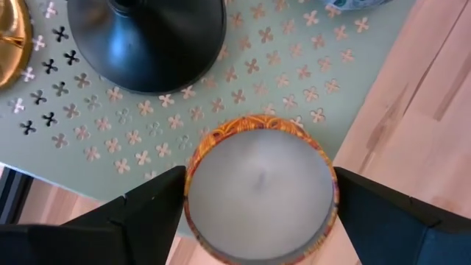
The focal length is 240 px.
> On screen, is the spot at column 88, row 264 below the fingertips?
yes
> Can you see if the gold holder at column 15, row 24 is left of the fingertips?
yes
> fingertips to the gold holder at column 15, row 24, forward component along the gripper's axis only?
approx. 19 mm
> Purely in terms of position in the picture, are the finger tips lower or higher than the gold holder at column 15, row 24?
lower
